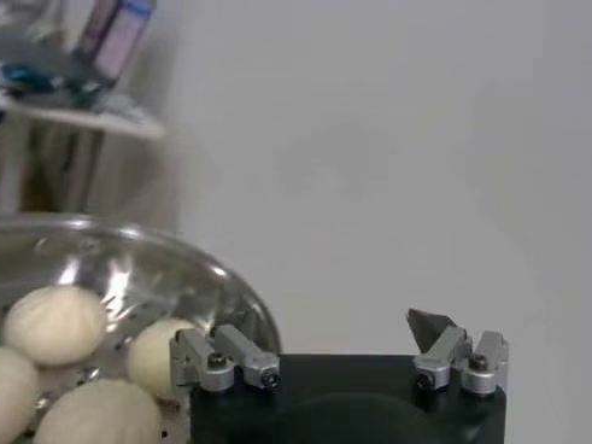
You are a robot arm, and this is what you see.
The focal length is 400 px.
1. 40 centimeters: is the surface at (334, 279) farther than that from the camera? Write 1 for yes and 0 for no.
1
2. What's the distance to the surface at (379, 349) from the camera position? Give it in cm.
47.9 centimeters
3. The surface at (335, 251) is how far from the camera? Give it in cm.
55.9 centimeters
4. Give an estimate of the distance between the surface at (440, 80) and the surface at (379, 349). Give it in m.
0.322 meters
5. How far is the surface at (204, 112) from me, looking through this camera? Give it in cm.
93.8 centimeters
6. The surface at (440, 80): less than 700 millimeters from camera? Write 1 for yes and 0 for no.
1
